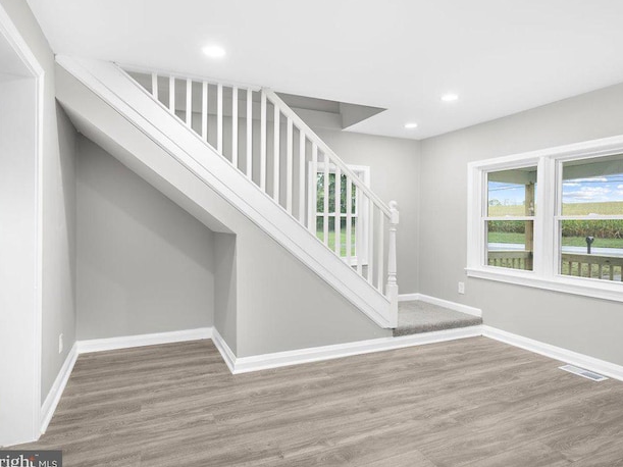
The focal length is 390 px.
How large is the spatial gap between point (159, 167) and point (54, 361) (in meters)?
1.51

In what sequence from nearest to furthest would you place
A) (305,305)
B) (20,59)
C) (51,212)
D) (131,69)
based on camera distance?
(20,59) → (51,212) → (131,69) → (305,305)

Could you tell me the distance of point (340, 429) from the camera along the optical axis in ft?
7.61

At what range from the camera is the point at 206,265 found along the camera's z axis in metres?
4.03

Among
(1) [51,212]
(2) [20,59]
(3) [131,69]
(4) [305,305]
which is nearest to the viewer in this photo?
(2) [20,59]

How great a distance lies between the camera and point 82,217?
11.6ft

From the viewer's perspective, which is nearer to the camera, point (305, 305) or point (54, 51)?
point (54, 51)

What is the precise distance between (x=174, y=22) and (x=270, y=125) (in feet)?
6.35

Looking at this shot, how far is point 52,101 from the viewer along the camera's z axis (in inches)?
98.6

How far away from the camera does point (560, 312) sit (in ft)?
11.7

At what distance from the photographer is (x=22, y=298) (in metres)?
2.08

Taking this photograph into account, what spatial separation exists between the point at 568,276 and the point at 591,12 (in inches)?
93.1

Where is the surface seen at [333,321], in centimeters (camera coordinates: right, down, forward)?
(21, 81, 357)

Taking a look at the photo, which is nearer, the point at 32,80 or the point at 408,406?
the point at 32,80

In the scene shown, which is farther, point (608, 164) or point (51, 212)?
point (608, 164)

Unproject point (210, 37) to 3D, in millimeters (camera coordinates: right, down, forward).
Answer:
(-643, -1249, 2450)

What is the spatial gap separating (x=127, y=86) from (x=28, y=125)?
926 millimetres

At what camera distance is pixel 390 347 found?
3.80 meters

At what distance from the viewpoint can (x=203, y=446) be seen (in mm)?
2137

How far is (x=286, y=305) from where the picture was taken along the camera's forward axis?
3369 millimetres

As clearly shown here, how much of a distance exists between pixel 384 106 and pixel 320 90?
76 centimetres

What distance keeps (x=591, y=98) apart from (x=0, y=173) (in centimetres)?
431

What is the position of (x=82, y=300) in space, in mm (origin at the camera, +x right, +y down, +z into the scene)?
(-2122, 617, 3565)
